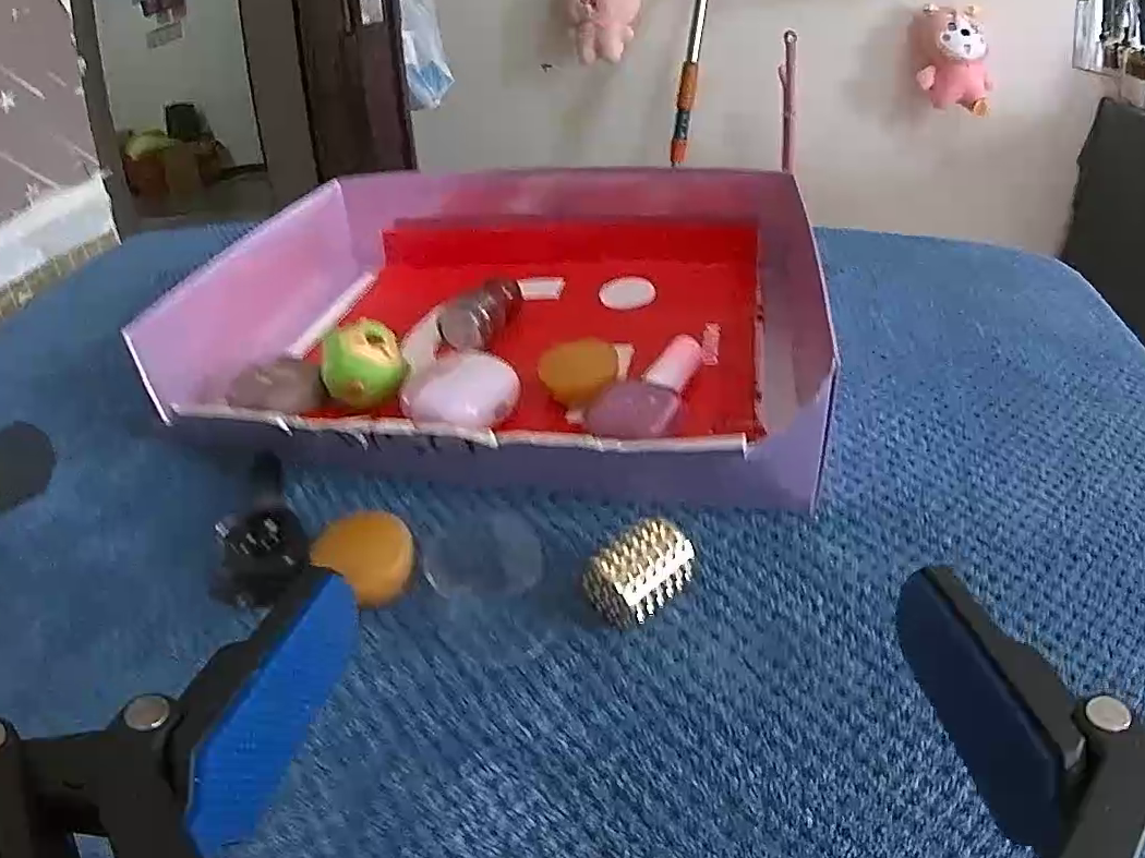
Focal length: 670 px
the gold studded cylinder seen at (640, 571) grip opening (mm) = 27
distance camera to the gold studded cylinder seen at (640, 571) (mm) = 208
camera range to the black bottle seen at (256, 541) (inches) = 8.7
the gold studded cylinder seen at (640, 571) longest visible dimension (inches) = 1.5
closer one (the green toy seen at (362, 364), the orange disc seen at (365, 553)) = orange disc
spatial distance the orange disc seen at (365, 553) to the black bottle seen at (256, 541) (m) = 0.047
